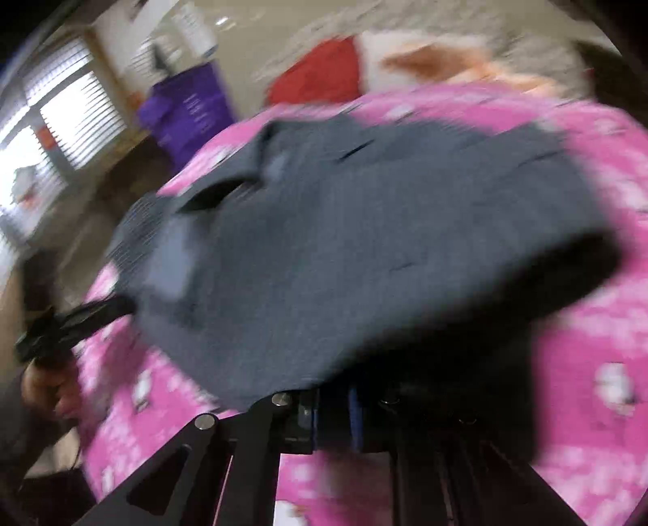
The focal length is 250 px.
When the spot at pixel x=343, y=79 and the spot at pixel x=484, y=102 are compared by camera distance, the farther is the spot at pixel x=343, y=79.
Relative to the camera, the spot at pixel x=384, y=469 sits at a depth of 10.5 centimeters.
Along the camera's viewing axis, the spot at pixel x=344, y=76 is 59.1 centimeters out.
